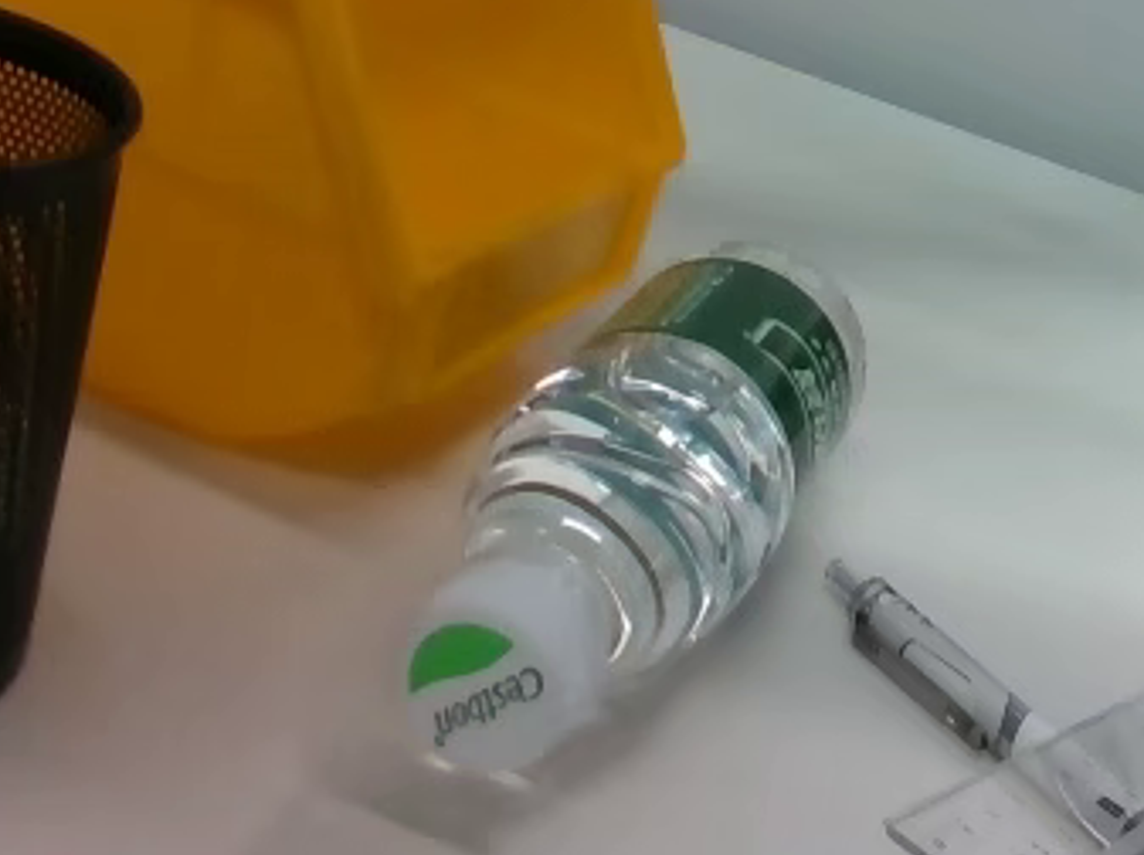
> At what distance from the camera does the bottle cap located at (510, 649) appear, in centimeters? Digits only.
34.4
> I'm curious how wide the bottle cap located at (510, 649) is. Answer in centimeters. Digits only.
3.3
